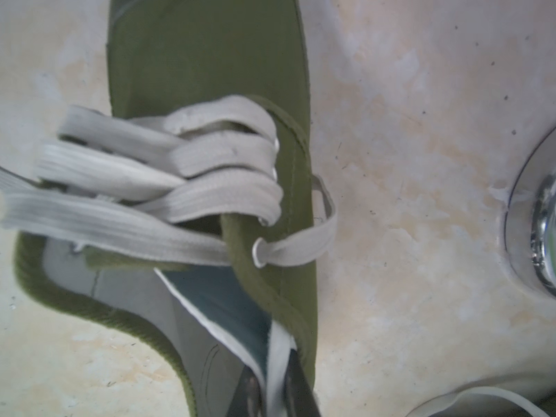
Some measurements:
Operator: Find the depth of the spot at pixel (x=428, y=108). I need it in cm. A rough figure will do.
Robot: 16 cm
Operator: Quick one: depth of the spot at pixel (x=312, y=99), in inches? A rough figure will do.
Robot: 6 in
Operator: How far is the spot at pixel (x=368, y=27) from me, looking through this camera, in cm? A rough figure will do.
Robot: 14 cm
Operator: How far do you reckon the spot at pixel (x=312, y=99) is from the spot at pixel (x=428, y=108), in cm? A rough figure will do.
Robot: 8 cm
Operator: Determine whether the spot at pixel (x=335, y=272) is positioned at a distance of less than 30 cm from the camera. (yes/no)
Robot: yes
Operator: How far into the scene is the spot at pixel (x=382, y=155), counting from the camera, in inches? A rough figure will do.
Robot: 6 in
